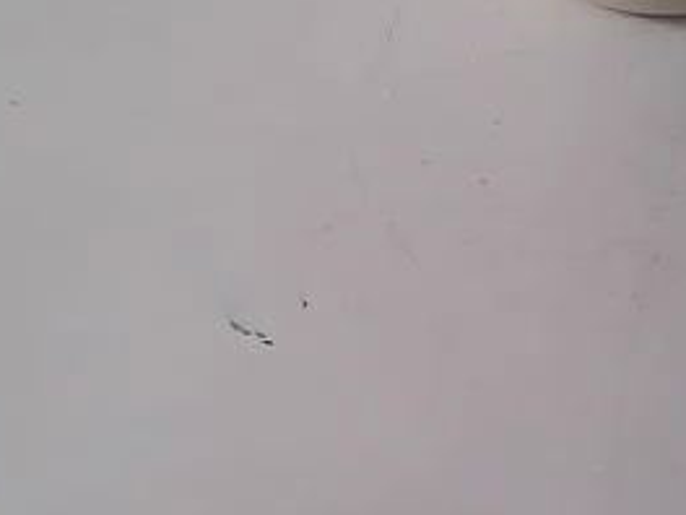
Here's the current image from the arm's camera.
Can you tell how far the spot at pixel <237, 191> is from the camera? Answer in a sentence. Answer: The camera depth at the spot at pixel <237, 191> is 0.367 meters.
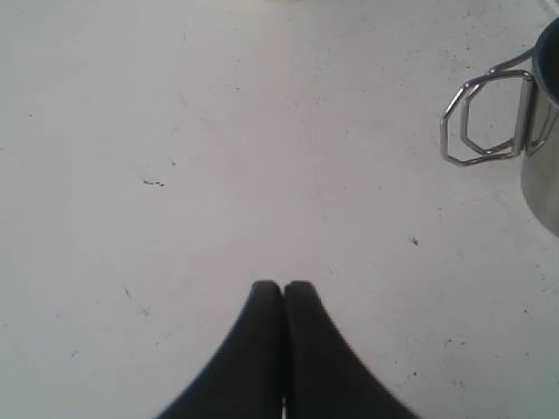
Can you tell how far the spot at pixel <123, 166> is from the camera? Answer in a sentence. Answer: The camera depth at the spot at pixel <123, 166> is 0.331 meters.
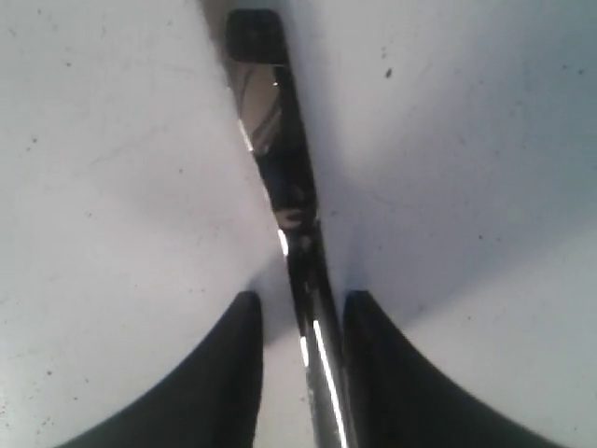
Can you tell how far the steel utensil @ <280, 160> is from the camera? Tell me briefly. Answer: The camera depth at the steel utensil @ <280, 160> is 0.104 meters.
